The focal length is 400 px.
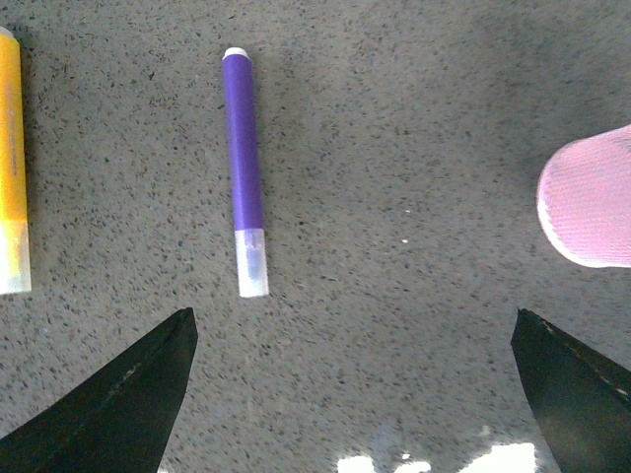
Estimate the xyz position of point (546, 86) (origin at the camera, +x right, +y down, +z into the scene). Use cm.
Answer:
(14.4, -9.7, 24.3)

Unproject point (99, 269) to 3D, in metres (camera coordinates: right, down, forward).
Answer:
(-0.112, 0.014, 0.202)

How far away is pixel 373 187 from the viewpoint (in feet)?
0.735

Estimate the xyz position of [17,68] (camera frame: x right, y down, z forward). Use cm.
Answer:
(-15.2, -8.8, 19.8)

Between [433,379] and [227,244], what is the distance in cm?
13.7

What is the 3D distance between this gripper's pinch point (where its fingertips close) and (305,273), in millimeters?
115

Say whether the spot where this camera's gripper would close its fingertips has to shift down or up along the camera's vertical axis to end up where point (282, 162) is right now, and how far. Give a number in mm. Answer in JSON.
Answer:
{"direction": "up", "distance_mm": 66}

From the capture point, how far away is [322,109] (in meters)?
0.224

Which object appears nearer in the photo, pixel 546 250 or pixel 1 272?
pixel 1 272

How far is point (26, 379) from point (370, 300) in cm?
18.0

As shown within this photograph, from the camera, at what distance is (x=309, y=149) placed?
22.1 cm

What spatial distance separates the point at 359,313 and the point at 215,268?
0.269 ft

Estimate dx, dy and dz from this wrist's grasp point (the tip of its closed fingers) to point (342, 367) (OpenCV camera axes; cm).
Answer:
(0.6, 4.7, 11.3)

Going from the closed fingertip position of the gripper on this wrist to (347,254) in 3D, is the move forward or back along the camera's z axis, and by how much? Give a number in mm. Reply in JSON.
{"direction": "forward", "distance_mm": 118}

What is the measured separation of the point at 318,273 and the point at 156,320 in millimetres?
89

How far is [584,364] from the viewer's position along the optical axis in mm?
78

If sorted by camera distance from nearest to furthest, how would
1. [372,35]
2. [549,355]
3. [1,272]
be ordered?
[549,355] → [1,272] → [372,35]

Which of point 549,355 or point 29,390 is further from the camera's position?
point 29,390

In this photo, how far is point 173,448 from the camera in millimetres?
200

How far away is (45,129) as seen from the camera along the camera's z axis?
204 millimetres

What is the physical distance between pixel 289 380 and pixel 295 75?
170 millimetres

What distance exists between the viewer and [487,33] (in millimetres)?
240

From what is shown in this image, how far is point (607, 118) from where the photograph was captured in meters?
0.246

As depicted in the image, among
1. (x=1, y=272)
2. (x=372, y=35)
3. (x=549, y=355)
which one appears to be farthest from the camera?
(x=372, y=35)

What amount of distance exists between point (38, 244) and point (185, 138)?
0.092m

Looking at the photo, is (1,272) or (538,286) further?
(538,286)

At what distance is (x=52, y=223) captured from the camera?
0.201 m
